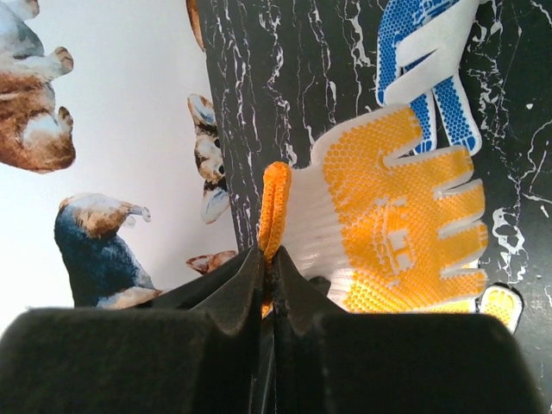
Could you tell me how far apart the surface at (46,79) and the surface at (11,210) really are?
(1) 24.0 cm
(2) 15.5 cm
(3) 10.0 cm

(1) 24.0 cm

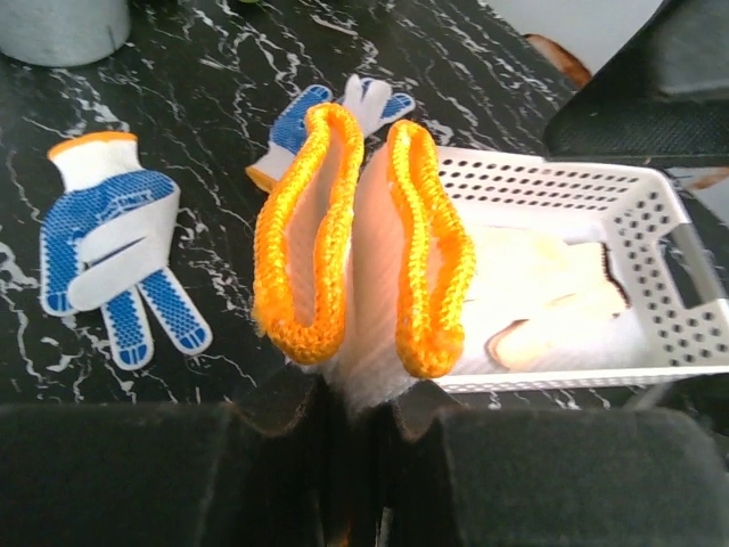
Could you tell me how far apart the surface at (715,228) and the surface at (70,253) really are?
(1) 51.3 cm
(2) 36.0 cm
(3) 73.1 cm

(3) 73.1 cm

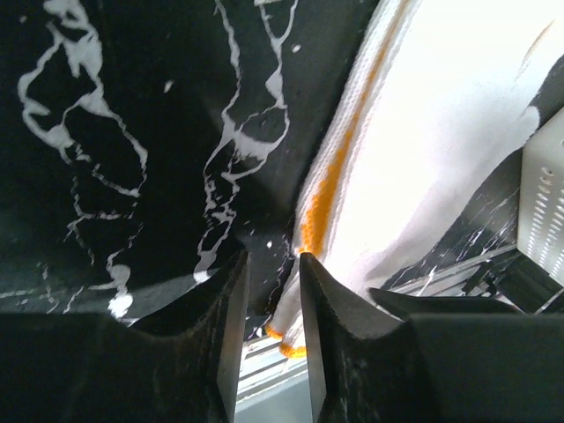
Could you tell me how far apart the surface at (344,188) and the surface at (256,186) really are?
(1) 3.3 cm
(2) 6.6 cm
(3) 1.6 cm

(1) 3.3 cm

